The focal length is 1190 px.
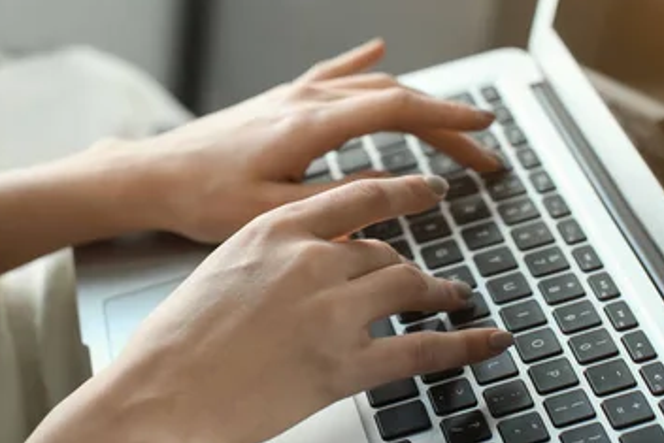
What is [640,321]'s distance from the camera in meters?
0.57

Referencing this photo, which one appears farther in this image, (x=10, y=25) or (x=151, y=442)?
(x=10, y=25)

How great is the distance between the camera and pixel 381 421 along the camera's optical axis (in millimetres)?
551

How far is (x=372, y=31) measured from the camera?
1.03m

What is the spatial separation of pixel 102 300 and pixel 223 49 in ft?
1.90

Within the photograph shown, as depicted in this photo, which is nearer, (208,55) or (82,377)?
(82,377)

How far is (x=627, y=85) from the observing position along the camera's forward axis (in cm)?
65

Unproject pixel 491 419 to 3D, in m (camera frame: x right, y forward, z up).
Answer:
(0.07, 0.54, -0.09)

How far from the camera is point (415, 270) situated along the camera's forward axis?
57 centimetres

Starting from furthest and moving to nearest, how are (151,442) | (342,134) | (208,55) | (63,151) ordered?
(208,55) → (63,151) → (342,134) → (151,442)

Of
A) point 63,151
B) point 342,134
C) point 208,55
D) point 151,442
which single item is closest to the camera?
point 151,442

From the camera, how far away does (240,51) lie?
1.17m

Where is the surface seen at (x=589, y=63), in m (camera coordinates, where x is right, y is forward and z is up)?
(0.15, 0.69, 0.09)

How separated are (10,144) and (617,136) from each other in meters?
0.56

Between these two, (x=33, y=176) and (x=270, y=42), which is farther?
(x=270, y=42)

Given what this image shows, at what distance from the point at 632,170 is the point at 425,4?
1.22 feet

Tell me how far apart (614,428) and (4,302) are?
37 cm

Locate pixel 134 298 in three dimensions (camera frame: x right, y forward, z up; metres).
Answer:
(-0.11, 0.66, -0.04)

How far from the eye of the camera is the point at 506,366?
56cm

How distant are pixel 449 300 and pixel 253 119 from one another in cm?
18

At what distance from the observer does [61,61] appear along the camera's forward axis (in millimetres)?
1048

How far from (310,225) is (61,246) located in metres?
0.20

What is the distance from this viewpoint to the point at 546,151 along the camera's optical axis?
68 cm
